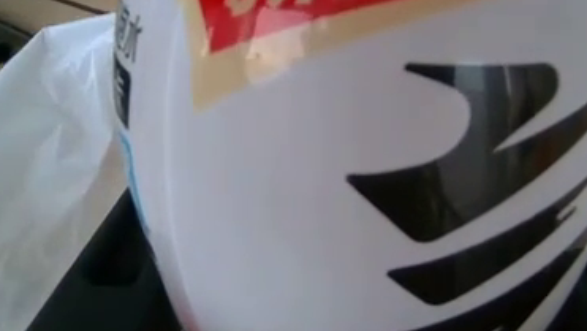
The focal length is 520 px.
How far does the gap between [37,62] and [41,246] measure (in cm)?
4.7

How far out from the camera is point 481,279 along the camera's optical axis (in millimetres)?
63

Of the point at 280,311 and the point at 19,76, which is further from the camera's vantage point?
the point at 19,76

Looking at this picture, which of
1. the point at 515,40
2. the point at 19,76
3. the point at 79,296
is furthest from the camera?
the point at 19,76

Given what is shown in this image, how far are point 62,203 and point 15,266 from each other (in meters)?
0.019

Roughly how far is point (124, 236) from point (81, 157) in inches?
2.02

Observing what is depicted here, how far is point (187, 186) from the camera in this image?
63 mm

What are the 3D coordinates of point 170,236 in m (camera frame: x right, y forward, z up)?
(-0.016, 0.068, -0.009)

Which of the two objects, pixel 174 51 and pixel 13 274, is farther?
pixel 13 274

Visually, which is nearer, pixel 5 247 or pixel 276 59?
pixel 276 59

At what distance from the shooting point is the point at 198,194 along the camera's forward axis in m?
0.063

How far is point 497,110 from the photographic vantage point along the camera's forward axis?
56 millimetres

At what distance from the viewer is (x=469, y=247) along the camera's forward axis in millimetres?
61

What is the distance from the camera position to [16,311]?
13.1 cm

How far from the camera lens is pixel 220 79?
0.057m

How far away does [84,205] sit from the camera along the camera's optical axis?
5.60 inches

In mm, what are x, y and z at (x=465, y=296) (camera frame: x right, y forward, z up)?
(21, 64, -16)

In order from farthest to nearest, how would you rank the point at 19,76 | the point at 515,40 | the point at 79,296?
the point at 19,76 → the point at 79,296 → the point at 515,40

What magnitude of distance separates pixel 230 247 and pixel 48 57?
0.086 metres

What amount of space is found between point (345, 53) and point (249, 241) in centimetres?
2.5

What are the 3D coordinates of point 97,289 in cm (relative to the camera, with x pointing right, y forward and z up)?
(-3.0, 7.9, -1.9)

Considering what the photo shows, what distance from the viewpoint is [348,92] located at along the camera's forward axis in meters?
0.055
